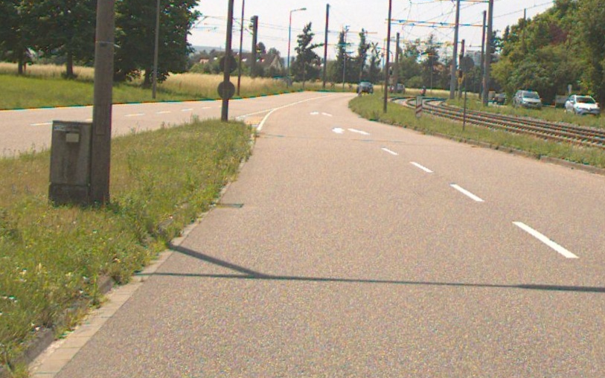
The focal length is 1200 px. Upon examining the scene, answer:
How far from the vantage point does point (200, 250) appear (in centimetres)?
1139

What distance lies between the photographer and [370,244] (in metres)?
11.9

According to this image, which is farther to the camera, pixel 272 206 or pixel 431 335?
pixel 272 206

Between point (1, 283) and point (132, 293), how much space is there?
1191 mm

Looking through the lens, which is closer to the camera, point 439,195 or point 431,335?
point 431,335

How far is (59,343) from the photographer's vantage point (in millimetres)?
7252

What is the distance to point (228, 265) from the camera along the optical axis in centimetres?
1047

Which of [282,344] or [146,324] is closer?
[282,344]

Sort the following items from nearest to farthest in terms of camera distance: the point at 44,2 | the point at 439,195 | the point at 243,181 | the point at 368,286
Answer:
the point at 368,286
the point at 439,195
the point at 243,181
the point at 44,2

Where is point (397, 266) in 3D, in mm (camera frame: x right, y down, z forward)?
(820, 636, 10383)

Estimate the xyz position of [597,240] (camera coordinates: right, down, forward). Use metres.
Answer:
(3.10, 0.52, 12.51)

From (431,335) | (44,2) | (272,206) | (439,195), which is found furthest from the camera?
(44,2)

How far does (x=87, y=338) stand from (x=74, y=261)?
5.77ft

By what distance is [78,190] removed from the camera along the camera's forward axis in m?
13.5

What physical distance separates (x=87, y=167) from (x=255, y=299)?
5.30m

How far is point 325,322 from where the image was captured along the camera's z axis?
7.84m

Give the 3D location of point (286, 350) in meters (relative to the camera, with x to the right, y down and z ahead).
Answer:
(-0.09, 0.88, 7.02)

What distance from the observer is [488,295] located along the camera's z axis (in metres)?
8.96

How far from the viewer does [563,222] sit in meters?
14.2

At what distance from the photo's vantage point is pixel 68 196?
44.4 feet

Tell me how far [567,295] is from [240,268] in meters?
2.82

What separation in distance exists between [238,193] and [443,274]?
7.76 metres

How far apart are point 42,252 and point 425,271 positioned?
3112mm
